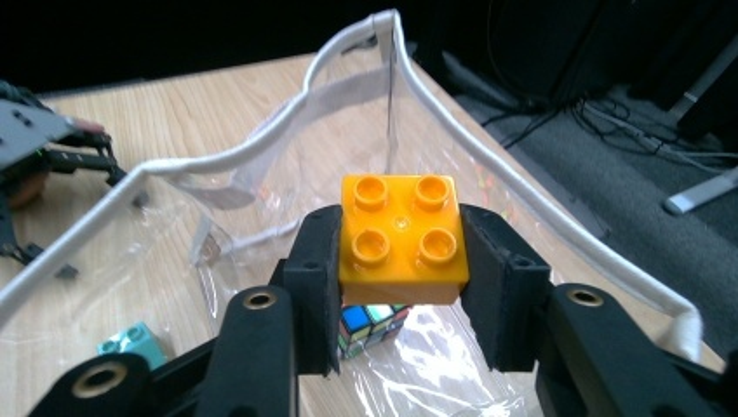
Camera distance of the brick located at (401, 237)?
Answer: roughly 9.9 cm
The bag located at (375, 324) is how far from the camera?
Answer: roughly 26.6 cm
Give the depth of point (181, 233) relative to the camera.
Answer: roughly 35.7 cm
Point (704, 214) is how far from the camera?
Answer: roughly 133.2 cm
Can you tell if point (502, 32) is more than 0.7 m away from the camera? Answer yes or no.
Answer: yes
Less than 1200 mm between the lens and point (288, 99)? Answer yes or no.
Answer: yes
